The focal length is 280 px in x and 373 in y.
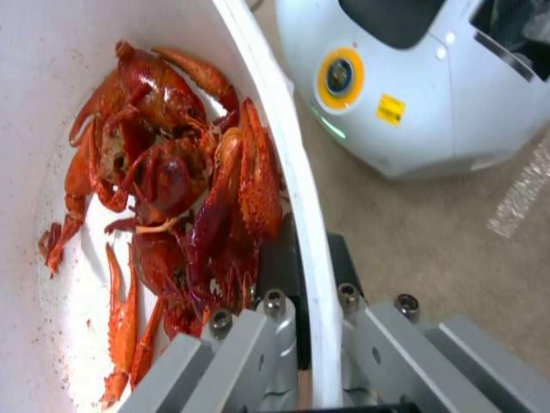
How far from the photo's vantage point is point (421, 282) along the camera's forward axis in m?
0.637

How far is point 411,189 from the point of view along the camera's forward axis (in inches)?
25.86

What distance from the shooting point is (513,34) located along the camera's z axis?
15.86 inches

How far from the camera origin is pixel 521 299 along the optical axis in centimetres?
56.4

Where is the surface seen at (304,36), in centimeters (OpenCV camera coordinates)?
(5.7, -24.1, 53.1)

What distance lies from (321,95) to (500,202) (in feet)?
1.381

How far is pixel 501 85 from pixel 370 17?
0.212 meters

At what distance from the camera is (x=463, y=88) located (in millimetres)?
428

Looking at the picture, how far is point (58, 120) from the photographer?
20.0 cm

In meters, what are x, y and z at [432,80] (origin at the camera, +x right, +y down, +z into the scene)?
(0.250, -0.149, 0.442)

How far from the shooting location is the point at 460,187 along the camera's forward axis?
61.8cm

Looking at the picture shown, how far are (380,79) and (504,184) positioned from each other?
35.0 centimetres

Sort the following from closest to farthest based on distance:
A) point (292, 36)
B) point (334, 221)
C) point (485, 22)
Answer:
point (485, 22) → point (292, 36) → point (334, 221)

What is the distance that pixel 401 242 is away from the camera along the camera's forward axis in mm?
658

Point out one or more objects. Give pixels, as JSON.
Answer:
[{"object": "white wall", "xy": [286, 150]}, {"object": "shrimp", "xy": [183, 189]}]

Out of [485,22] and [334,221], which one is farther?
[334,221]

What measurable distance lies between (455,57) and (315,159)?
0.370 meters

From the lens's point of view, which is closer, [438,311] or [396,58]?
[396,58]
